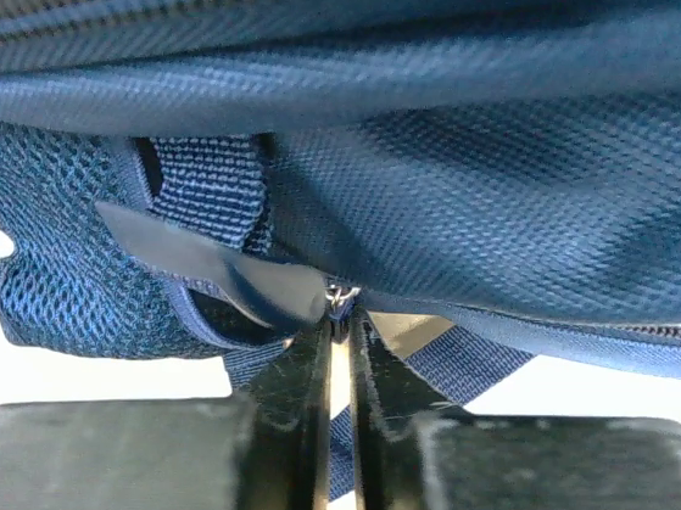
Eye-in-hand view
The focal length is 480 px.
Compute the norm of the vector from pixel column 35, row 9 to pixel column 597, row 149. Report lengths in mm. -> 75 millimetres.
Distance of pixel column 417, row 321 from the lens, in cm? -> 16.4 centimetres.
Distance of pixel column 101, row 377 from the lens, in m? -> 0.200 metres.
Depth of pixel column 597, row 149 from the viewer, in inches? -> 2.5 inches.
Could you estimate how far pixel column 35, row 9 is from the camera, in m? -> 0.062 metres.
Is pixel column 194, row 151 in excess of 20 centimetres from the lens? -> No.
